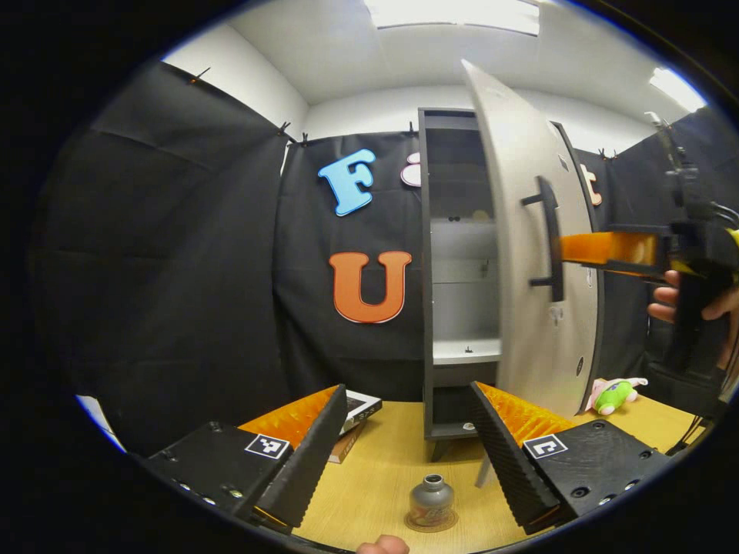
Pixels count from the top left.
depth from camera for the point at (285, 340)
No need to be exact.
93 cm from the camera.
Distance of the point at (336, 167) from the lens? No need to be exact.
Somewhere near 103 cm.
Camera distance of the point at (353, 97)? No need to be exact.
It's 167 cm away.
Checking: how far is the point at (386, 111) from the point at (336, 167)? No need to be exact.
Approximately 110 cm.
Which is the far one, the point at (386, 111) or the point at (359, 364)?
The point at (386, 111) is deeper.
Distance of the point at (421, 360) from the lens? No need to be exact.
The depth is 79 cm.
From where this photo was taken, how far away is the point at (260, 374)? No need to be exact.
About 78 cm from the camera.
